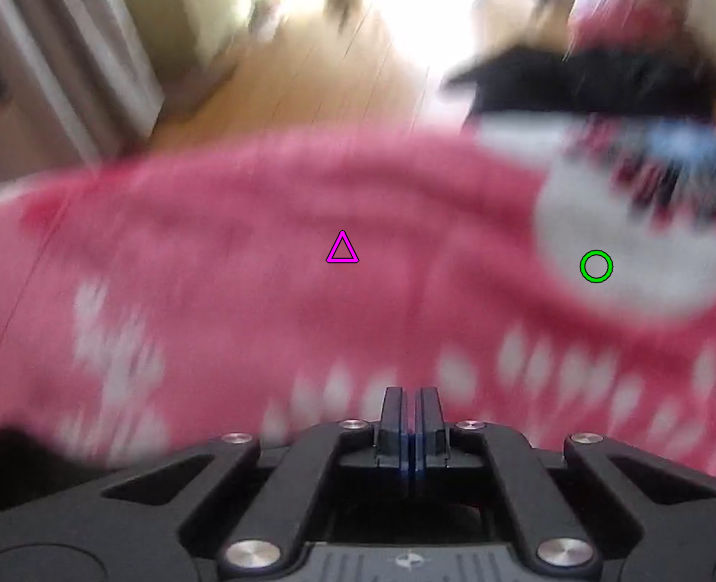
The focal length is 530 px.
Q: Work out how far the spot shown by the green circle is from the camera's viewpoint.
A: around 198 mm
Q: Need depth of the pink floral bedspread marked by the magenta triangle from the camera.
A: around 234 mm
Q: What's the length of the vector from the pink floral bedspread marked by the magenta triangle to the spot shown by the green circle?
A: around 108 mm
